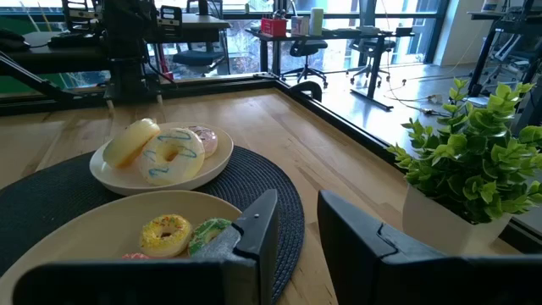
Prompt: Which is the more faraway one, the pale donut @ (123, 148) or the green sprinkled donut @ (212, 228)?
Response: the pale donut

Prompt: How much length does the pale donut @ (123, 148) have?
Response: 80 millimetres

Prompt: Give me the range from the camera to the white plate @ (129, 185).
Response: 347 millimetres

